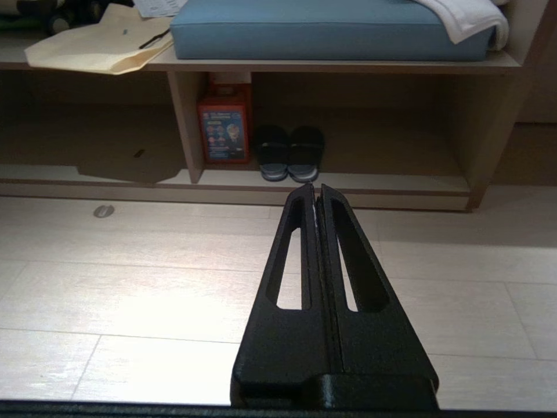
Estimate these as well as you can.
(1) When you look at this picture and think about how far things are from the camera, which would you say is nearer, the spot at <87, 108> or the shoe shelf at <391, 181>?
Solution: the shoe shelf at <391, 181>
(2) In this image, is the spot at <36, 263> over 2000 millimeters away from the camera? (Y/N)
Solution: N
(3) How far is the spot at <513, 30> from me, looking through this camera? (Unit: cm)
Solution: about 84.9 centimeters
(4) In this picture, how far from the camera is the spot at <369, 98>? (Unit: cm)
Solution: about 139.5 centimeters
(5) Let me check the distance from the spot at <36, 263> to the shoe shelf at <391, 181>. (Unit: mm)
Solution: about 994 millimeters
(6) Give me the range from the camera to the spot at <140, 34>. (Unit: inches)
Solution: about 39.5 inches
